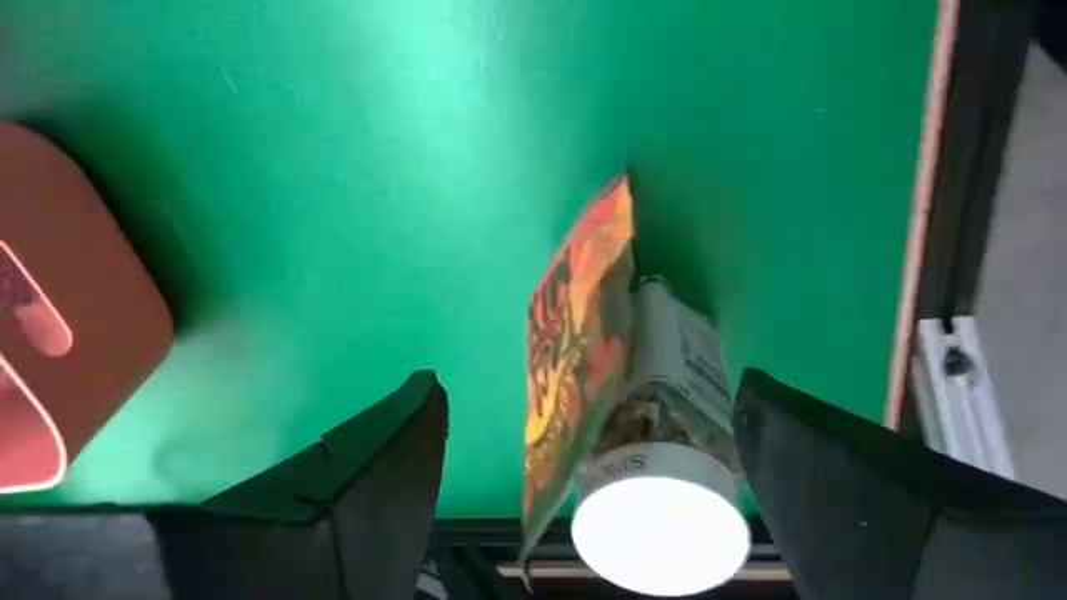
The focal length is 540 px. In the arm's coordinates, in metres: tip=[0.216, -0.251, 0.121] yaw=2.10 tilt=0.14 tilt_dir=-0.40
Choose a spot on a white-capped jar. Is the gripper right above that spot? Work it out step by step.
White-capped jar: pixel (667, 440)
Going straight down, the gripper lands at: (591, 345)
Gap right in the picture ≈ 0.019 m
Gap up in the picture ≈ -0.024 m
Picture right, in the arm's axes = (cos(yaw), sin(yaw)) = (cos(2.10), sin(2.10)) = (-0.505, 0.863)
Picture up, in the arm's axes = (-sin(yaw), cos(yaw)) = (-0.863, -0.505)
Move = gap right × picture right + gap up × picture up = 0.019 × (-0.505, 0.863) + (-0.024) × (-0.863, -0.505) = (0.011, 0.029) m
New position = tip + move = (0.216, -0.251) + (0.011, 0.029) = (0.227, -0.222) m
Distance to move = √(0.011² + 0.029²) = 0.031 m
Lined up (within 0.02 m)? 0.031 ≥ 0.02, so no
